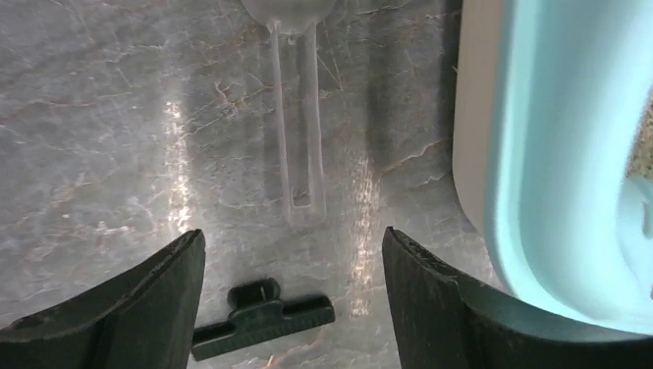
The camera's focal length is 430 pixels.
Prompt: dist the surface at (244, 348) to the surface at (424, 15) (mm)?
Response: ~253 millimetres

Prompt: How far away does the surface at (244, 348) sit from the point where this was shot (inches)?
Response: About 11.6 inches from the camera.

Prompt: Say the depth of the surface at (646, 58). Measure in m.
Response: Its depth is about 0.162 metres.

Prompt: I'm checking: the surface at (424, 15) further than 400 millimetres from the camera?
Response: no

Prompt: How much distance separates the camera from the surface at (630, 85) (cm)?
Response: It's about 16.7 centimetres away.

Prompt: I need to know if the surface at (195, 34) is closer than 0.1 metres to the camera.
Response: no

